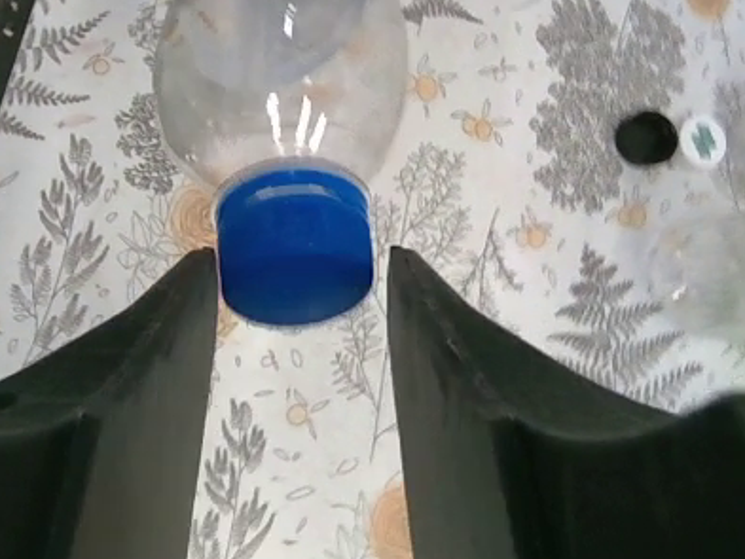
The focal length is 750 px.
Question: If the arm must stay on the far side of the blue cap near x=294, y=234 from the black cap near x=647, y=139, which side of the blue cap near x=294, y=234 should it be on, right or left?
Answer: left

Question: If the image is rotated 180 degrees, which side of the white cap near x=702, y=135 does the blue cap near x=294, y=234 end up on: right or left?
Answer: right

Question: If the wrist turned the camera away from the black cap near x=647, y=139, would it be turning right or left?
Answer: left

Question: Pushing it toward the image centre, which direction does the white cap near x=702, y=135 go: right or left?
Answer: left

